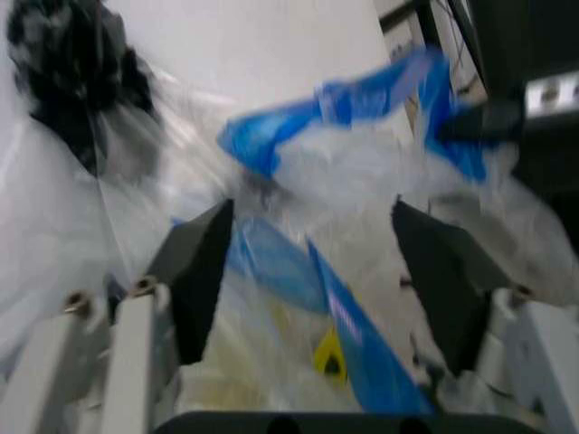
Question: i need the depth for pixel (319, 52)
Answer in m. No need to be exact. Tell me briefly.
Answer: Looking through the camera, pixel (319, 52) is about 0.42 m away.

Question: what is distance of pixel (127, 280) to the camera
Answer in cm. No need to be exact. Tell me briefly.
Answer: The distance from the camera to pixel (127, 280) is 21 cm.

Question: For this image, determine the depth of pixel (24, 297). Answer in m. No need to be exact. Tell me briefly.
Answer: From the viewpoint of this photo, pixel (24, 297) is 0.15 m away.

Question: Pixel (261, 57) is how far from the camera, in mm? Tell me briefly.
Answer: The distance from the camera to pixel (261, 57) is 351 mm.

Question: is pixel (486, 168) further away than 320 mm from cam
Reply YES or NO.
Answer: NO

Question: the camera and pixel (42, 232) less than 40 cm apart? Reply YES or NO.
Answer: YES

